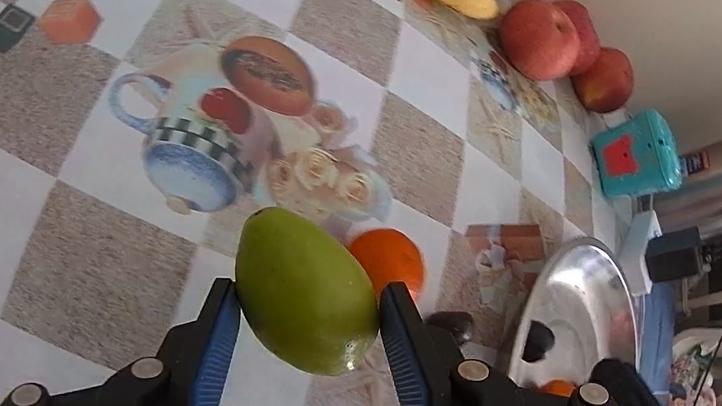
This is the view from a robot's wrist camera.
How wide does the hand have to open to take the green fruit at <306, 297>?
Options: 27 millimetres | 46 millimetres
46 millimetres
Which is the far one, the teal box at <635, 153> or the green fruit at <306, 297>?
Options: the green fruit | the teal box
the teal box
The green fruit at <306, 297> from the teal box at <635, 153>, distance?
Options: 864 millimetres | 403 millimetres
403 millimetres
